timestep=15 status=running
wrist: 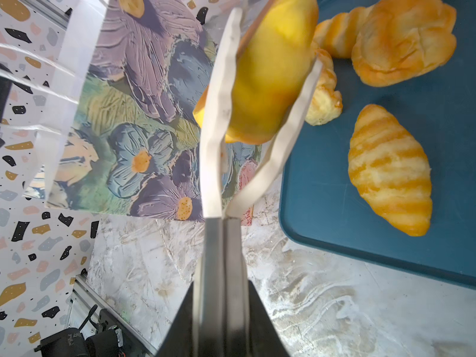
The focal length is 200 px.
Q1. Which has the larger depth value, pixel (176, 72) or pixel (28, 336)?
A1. I think pixel (28, 336).

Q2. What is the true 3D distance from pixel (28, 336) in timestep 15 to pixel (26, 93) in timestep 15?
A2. About 66.4 centimeters.

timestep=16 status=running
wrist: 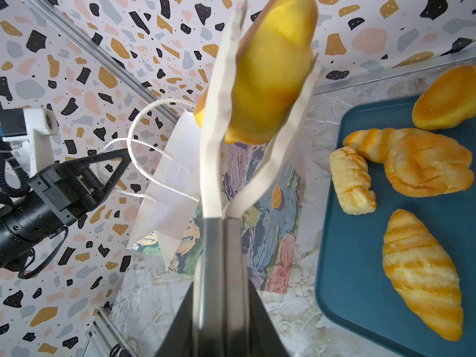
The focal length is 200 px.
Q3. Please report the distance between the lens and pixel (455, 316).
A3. Around 24.7 centimeters.

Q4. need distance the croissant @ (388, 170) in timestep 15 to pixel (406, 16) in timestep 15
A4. About 14.6 centimeters.

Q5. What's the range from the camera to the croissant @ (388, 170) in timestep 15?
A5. Around 21.8 centimeters.

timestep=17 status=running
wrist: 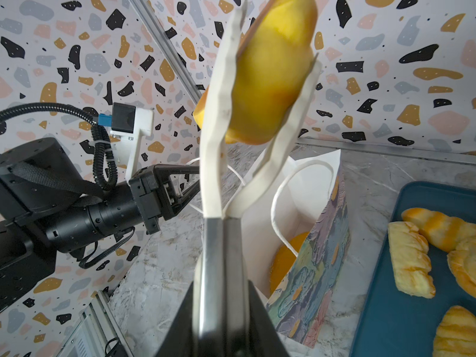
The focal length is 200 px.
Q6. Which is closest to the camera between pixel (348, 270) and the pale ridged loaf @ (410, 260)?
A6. I'd say the pale ridged loaf @ (410, 260).

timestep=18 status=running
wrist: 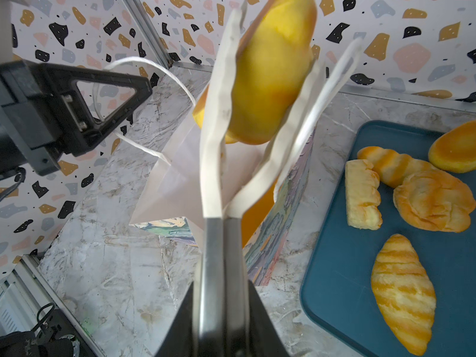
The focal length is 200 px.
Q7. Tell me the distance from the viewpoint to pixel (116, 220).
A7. Estimated at 49.7 centimeters.

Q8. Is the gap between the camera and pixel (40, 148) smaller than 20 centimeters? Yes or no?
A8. yes

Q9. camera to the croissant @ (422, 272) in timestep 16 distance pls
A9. It's 26.1 centimeters away.

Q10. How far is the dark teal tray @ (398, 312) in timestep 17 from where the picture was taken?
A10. 35.8 centimeters from the camera.

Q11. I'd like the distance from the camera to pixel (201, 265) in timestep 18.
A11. The camera is 6.7 centimeters from pixel (201, 265) in timestep 18.

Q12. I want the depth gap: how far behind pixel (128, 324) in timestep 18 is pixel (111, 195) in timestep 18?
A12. I'd say 13.8 centimeters.

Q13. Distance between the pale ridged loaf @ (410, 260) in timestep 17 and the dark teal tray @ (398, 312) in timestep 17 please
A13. ~8.7 centimeters

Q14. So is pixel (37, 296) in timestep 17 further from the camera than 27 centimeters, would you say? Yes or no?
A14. yes

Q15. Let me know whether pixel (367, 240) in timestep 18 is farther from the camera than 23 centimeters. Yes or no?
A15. yes

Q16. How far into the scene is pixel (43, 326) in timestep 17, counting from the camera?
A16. Roughly 55.1 centimeters.

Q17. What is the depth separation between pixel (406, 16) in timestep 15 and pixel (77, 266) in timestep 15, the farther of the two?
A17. Pixel (77, 266) in timestep 15 is 41.9 centimeters farther back.

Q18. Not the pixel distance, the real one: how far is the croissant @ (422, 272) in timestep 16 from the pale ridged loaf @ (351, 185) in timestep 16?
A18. ~12.7 centimeters

